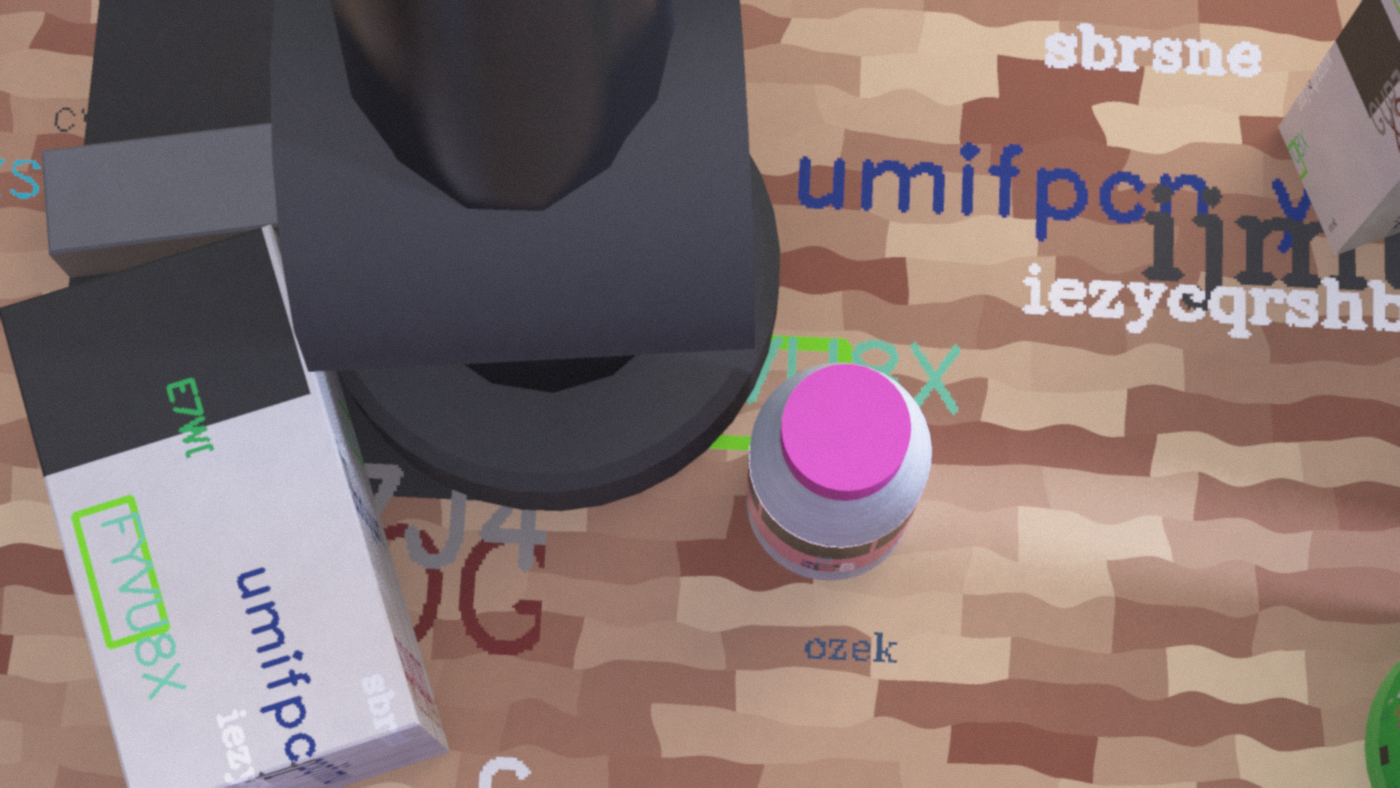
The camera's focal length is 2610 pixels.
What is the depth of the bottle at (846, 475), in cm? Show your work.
Actual span ≈ 4.3 cm
Endpoints: (751, 435), (915, 505)
Span in the image = √((915 - 751)² + (505 - 435)²) = 178 px
Distance = focal length · actual span / span in the image = 2610 · 4.3 / 178 = 63.1 cm
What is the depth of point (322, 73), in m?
0.55
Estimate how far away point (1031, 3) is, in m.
0.72
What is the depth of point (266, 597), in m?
0.61
